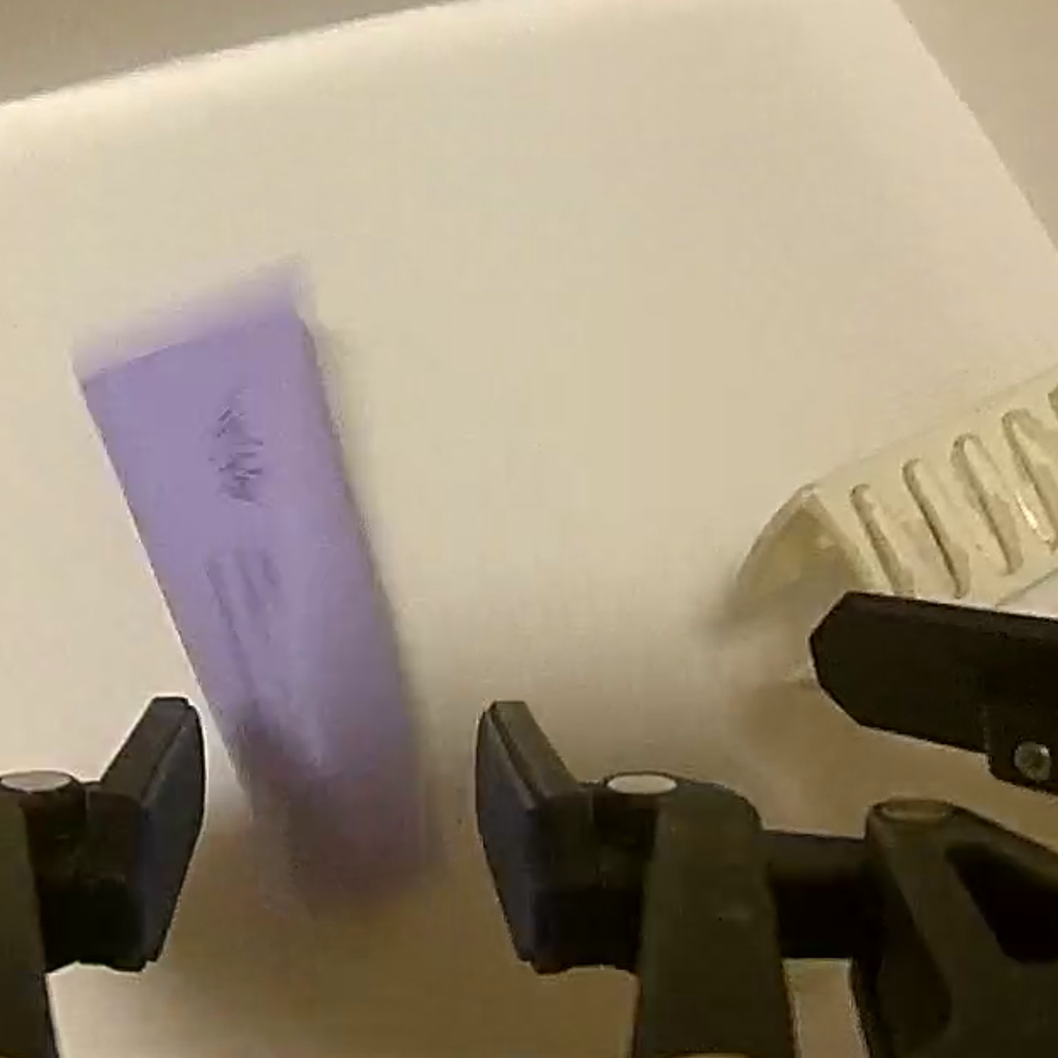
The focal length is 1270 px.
Moving the center of a region of interest from the clip at (1001, 472) over to the purple tube at (272, 565), is the horizontal move to the right or left?
A. right B. left
Answer: B
To place a cup beside the clip at (1001, 472) on the side away from the purple tube at (272, 565), should it go left or right of the clip at (1001, 472) in the image?
A. left B. right
Answer: B
